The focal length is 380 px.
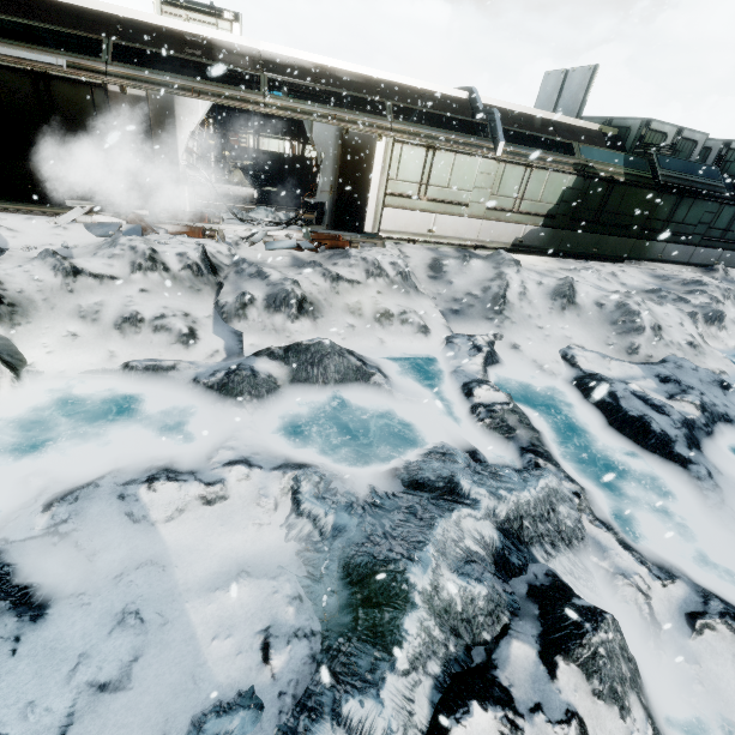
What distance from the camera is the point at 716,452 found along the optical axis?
267 inches

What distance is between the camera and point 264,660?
3006mm

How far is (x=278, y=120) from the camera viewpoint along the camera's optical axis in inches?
672

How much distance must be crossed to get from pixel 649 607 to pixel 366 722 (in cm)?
329

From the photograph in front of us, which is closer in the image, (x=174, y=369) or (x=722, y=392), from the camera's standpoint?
(x=174, y=369)

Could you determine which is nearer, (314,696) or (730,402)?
(314,696)

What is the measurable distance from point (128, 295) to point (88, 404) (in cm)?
225

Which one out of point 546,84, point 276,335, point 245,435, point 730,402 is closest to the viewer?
point 245,435

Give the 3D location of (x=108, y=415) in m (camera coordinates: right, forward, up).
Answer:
(-3.75, 5.54, -0.70)

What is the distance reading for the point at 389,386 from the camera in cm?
683

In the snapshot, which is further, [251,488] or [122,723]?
[251,488]

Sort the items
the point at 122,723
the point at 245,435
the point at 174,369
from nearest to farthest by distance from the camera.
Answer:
1. the point at 122,723
2. the point at 245,435
3. the point at 174,369

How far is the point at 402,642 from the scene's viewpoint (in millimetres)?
2962

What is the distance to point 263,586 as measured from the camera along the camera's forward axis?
11.6 feet

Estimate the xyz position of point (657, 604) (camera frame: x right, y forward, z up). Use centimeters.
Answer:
(306, 403, -251)

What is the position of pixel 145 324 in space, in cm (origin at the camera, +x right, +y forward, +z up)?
(-381, 659, 74)

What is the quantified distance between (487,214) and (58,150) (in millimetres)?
12093

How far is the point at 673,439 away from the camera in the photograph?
6.43 metres

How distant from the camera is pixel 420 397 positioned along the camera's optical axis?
269 inches

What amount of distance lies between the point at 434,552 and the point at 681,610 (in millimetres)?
2784

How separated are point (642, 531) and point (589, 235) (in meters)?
12.9

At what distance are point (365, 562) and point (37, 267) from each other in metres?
7.33

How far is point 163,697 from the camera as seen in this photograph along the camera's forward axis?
9.12 feet
